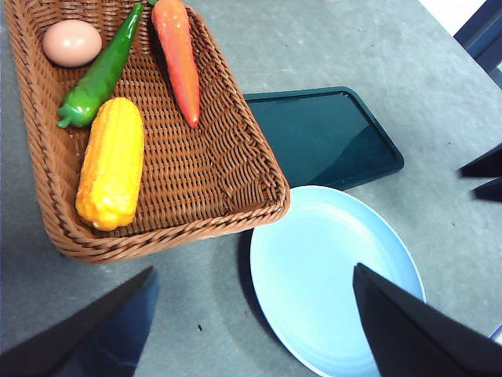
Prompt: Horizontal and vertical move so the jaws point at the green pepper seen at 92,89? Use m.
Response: 0.154 m to the left, 0.041 m up

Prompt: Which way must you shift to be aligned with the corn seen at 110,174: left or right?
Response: left

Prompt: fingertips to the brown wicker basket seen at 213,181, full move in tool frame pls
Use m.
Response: 0.047 m to the left, 0.053 m down, 0.252 m forward

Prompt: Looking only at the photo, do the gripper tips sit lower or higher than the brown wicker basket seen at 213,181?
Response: lower

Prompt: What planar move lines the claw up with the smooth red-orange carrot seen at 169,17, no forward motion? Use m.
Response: 0.096 m to the left, 0.109 m up

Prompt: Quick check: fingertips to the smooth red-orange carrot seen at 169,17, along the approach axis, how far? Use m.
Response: 0.324 m

